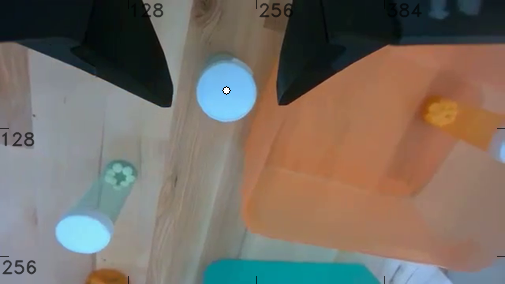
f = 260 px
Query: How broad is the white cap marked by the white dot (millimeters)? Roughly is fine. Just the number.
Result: 26
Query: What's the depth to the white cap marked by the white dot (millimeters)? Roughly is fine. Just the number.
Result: 110
